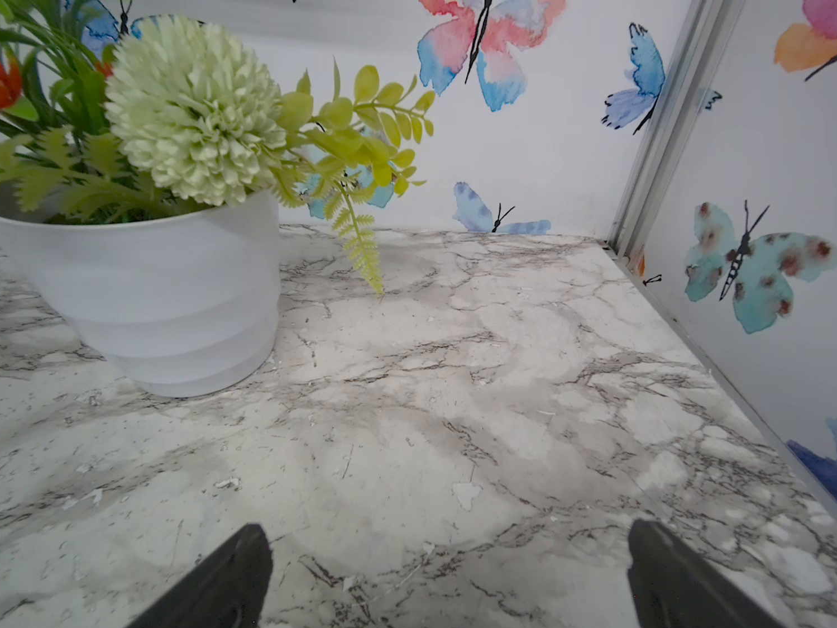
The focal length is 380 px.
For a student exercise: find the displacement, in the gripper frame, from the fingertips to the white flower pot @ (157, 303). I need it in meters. left 0.137 m, up 0.020 m, forward 0.102 m
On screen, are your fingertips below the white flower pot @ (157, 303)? yes
